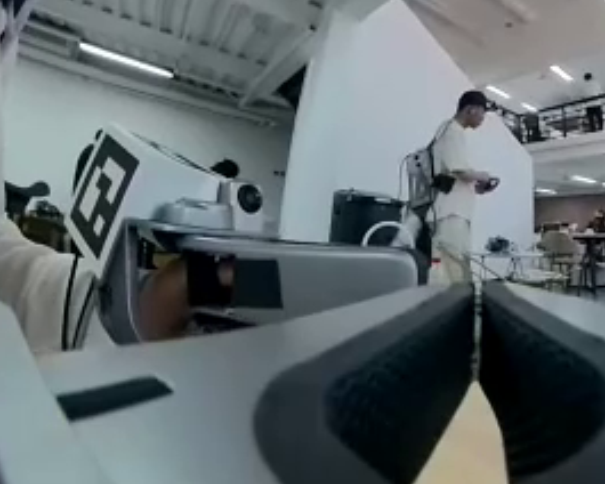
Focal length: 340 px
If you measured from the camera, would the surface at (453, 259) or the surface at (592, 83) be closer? the surface at (453, 259)
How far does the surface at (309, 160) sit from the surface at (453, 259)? 1.24 metres
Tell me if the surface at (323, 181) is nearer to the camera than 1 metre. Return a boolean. false
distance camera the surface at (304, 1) 2.68 metres
